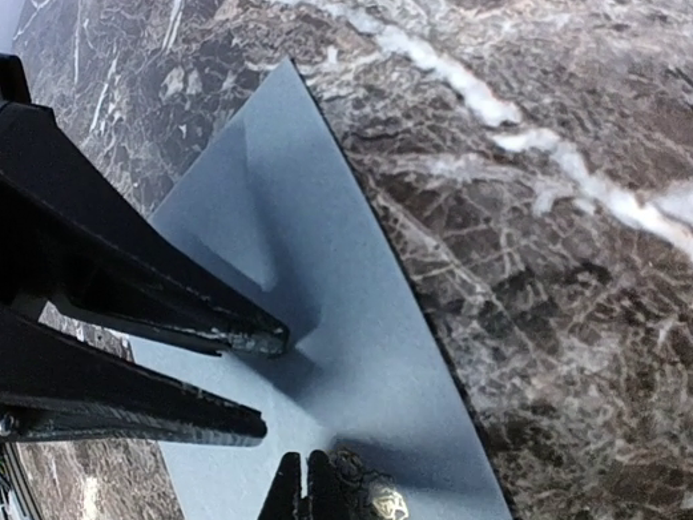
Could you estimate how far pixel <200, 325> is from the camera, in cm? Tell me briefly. The distance from the camera to pixel <200, 325> is 10.2 cm.
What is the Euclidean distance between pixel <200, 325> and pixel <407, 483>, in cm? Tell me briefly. The Euclidean distance from pixel <200, 325> to pixel <407, 483> measures 5.8 cm.
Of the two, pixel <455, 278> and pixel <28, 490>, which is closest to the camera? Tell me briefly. Depth-wise, of pixel <455, 278> and pixel <28, 490>, the nearer is pixel <455, 278>.
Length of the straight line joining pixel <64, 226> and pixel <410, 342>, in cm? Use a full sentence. A straight line from pixel <64, 226> to pixel <410, 342> would be 7.1 cm long.
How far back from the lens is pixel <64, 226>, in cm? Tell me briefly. The photo places pixel <64, 226> at a depth of 7.6 cm.
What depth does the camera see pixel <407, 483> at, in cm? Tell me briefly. The range from the camera to pixel <407, 483> is 8.5 cm.
